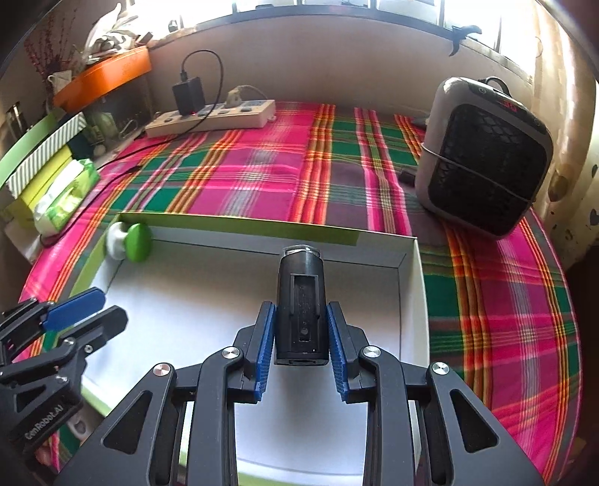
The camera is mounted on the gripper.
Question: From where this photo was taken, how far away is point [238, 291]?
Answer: 0.151 m.

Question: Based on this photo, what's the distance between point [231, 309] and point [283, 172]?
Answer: 0.153 m.

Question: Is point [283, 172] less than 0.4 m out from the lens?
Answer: Yep.

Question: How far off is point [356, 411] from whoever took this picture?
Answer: 0.103 m.

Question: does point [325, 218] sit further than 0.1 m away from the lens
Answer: Yep.

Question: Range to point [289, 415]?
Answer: 0.105 m.

